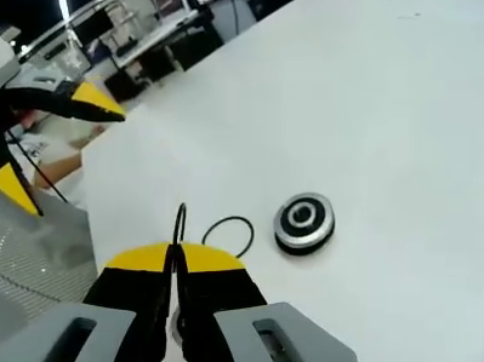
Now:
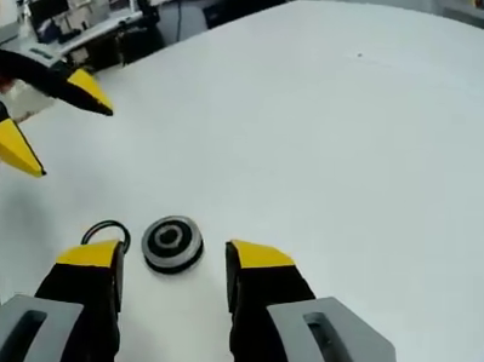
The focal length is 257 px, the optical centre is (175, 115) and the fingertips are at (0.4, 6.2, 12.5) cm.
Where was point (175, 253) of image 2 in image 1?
[309, 232]
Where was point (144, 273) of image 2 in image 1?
[273, 256]
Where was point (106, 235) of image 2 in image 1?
[223, 228]
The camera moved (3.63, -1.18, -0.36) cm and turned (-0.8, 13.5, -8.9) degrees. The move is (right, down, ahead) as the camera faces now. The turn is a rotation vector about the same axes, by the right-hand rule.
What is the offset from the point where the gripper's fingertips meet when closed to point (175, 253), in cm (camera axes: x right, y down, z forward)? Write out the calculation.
In image 1: (309, 232)
Lens distortion: too large to triangulate
Estimated depth ~ 14.9 cm
Right of the camera ~ 0.0 cm
Down from the camera ~ 8.9 cm
From the fingertips = (right, down, depth) - fingertips = (0.0, 8.9, 14.9) - (0.4, 6.2, 12.5) = (-0.4, 2.7, 2.4) cm
Would closing now pinch that exact spot? no
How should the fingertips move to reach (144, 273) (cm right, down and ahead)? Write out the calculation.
In image 1: (273, 256)
Lens distortion: too large to triangulate
Estimated depth ~ 15.8 cm
Right of the camera ~ -2.2 cm
Down from the camera ~ 11.3 cm
From the fingertips = (right, down, depth) - fingertips = (-2.2, 11.3, 15.8) - (0.4, 6.2, 12.5) = (-2.6, 5.1, 3.3) cm
Would closing now pinch that exact spot? no
